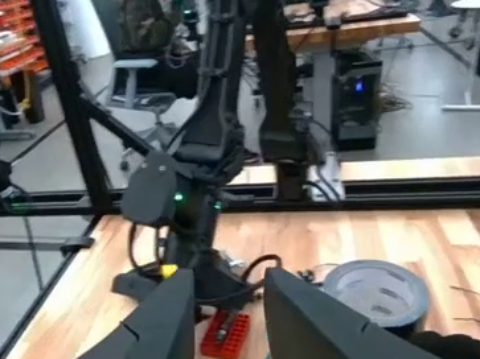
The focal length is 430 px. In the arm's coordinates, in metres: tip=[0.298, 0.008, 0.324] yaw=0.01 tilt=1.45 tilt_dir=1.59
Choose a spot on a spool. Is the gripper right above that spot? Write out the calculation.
Spool: pixel (378, 288)
Spot straight below the gripper: below the picture
Error right in the picture: about 0.183 m
Error up in the picture: about 0.310 m
Picture right, in the arm's axes = (cos(yaw), sin(yaw)) = (cos(0.01), sin(0.01)) = (1.000, 0.010)
Picture up, in the arm's axes = (-sin(yaw), cos(yaw)) = (-0.010, 1.000)
Move = error right * picture right + error up * picture up = 0.183 * (1.000, 0.010) + 0.310 * (-0.010, 1.000) = (0.180, 0.312) m
Target = tip + move = (0.298, 0.008) + (0.180, 0.312) = (0.478, 0.320) m
Distance to move = sqrt(0.180^2 + 0.312^2) = 0.360 m
Lined up (within 0.02 m)? 0.360 >= 0.02, so no
